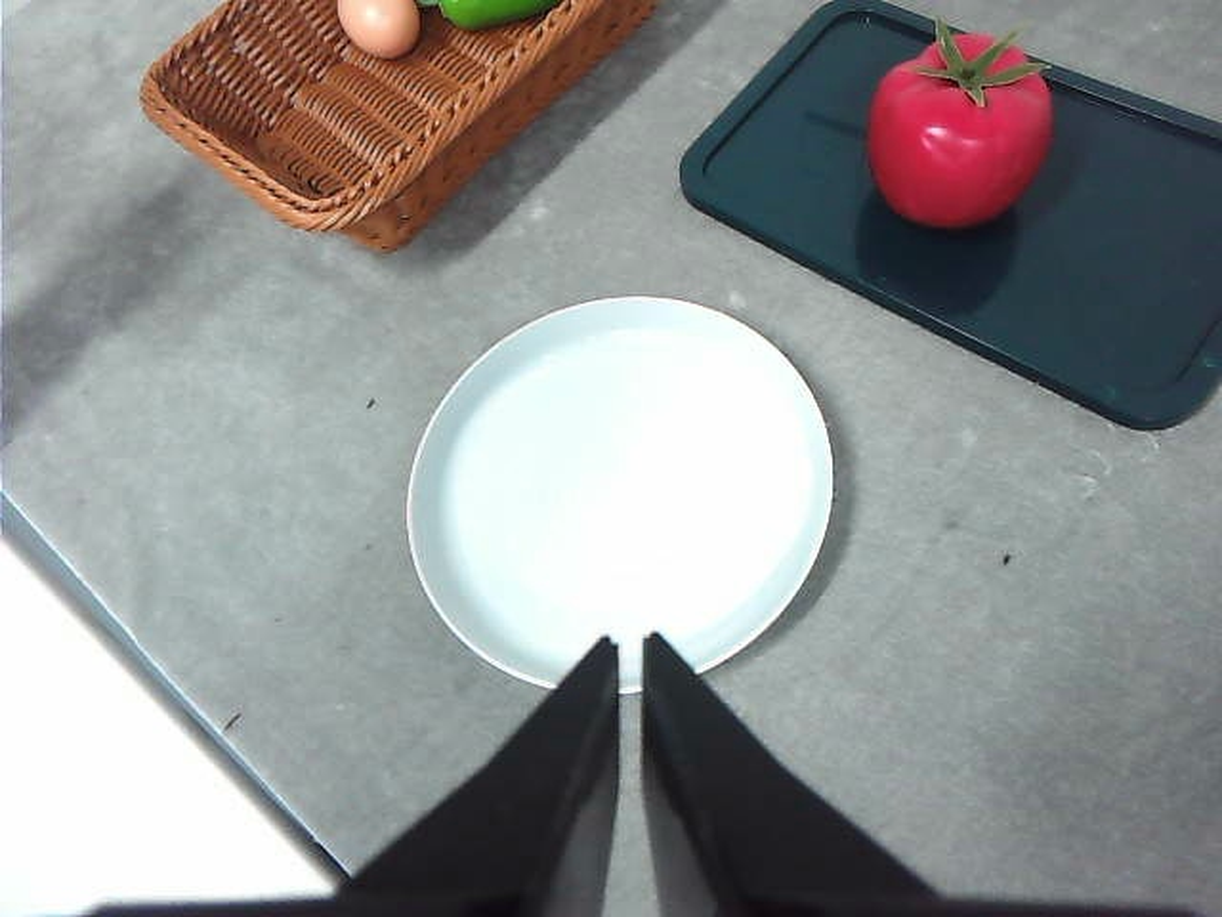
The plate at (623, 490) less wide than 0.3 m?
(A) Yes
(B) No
(A)
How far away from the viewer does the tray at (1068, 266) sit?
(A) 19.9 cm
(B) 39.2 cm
(B)
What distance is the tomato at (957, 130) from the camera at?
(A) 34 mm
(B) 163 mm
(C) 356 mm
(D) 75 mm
(C)
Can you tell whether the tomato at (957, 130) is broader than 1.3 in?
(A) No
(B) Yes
(B)
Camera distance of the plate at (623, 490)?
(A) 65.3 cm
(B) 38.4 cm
(B)
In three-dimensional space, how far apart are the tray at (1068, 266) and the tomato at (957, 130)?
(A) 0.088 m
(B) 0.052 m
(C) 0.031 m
(A)
